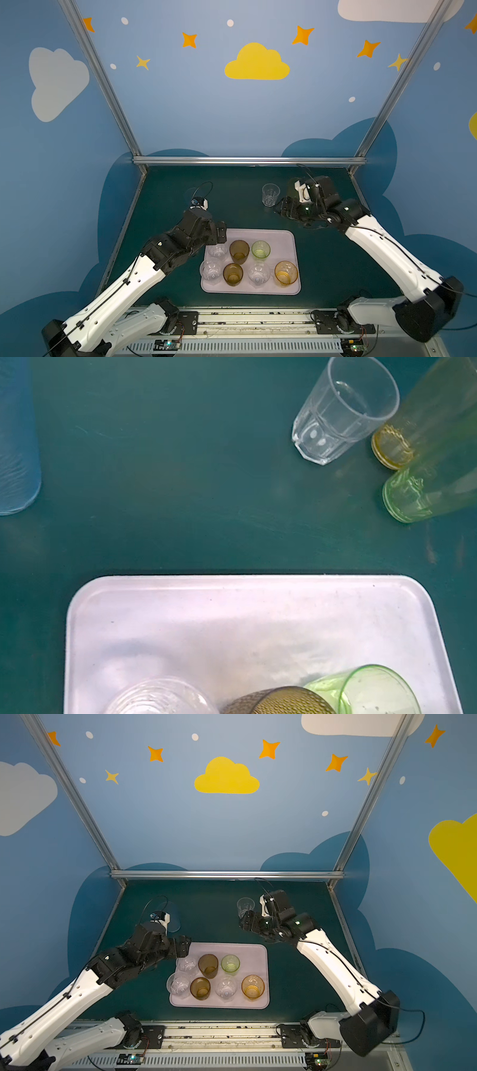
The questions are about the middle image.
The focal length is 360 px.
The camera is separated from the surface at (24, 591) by 0.274 meters.
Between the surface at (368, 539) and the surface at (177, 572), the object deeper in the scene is the surface at (368, 539).
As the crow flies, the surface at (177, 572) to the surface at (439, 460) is 0.285 meters.
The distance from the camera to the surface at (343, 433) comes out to 0.392 meters.
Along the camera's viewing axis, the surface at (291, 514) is 0.403 meters out.
